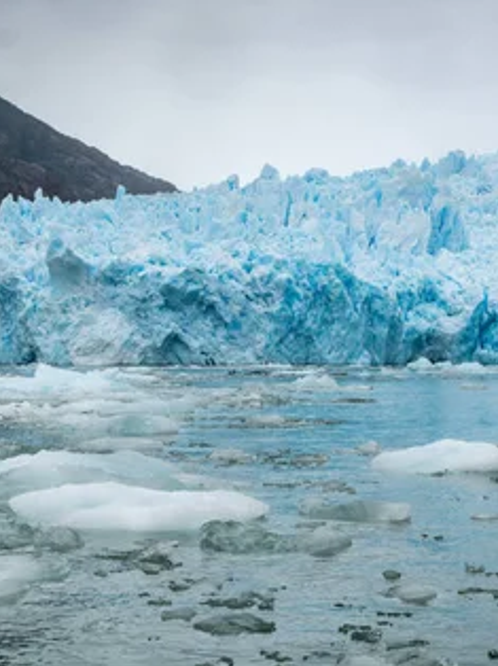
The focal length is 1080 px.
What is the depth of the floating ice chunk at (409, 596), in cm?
686.7
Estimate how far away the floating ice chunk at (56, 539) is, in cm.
853.9
